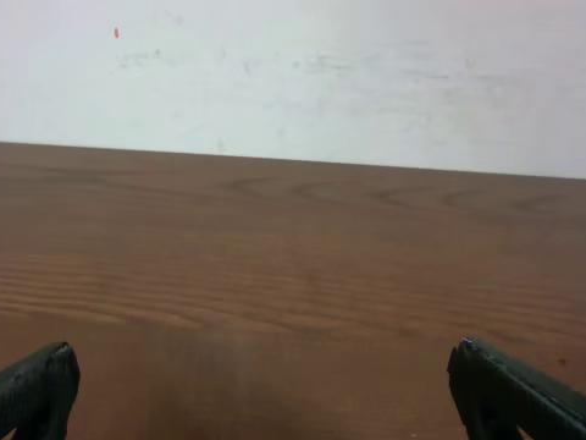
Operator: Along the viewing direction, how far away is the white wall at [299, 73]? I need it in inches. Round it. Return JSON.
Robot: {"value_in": 22}
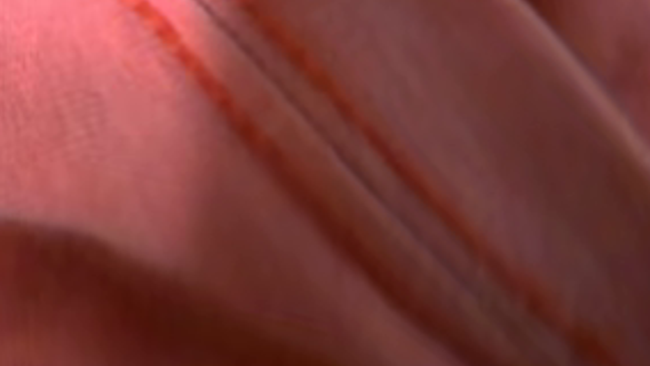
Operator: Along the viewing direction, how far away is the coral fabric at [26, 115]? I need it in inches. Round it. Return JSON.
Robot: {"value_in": 4}
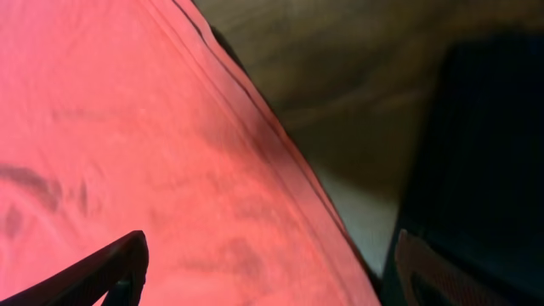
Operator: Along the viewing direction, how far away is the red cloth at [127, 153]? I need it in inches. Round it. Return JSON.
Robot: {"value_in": 8}
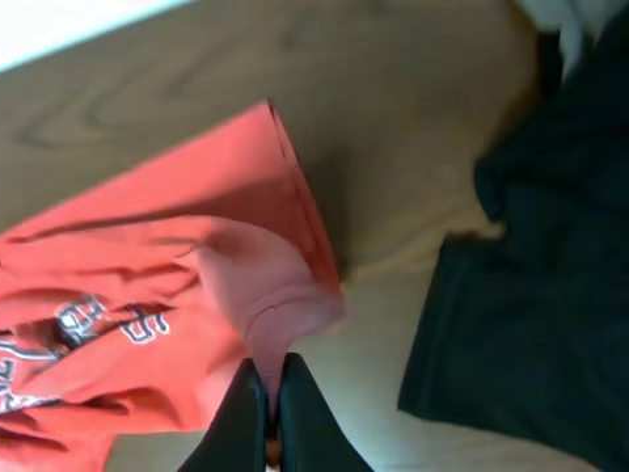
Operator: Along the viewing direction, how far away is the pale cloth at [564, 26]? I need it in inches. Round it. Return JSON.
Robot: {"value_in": 14}
